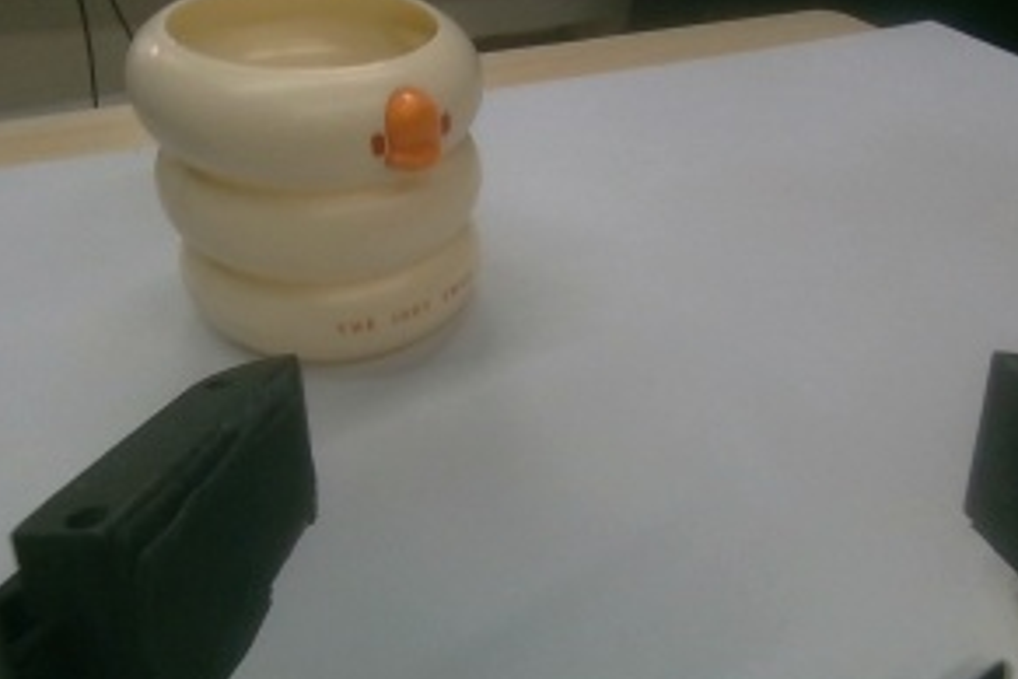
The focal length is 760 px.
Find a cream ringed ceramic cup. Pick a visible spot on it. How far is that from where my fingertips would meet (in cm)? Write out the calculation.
Where the fingertips would meet: pixel (631, 390), depth ≈ 11.4 cm
Cream ringed ceramic cup: pixel (306, 166), depth ≈ 20.3 cm
Forward = object depth - fingertip depth = 20.3 - 11.4 = 8.9 cm
Right of the fingertips ≈ -8.0 cm
Down from the fingertips ≈ -5.4 cm
Straight-line distance = sqrt(forward^2 + right^2 + down^2) = sqrt(8.9^2 + (-8.0)^2 + (-5.4)^2) = 13.1 cm
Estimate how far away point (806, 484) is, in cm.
23.7
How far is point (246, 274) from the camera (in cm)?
23.4
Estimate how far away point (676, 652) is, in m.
0.19
